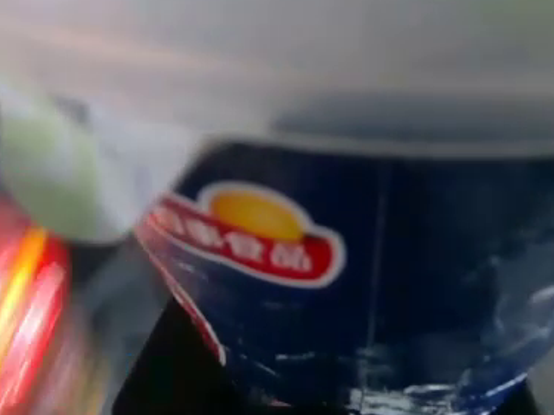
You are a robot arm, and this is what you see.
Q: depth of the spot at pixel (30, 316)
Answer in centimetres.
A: About 16.4 cm from the camera.
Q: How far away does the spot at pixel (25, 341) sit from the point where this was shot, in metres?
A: It's roughly 0.158 m from the lens.
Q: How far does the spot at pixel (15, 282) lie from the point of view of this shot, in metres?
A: Estimated at 0.170 m.
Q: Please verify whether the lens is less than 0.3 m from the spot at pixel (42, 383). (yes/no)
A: Yes.
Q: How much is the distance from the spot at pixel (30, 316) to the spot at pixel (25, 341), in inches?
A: The distance is about 0.3 in.
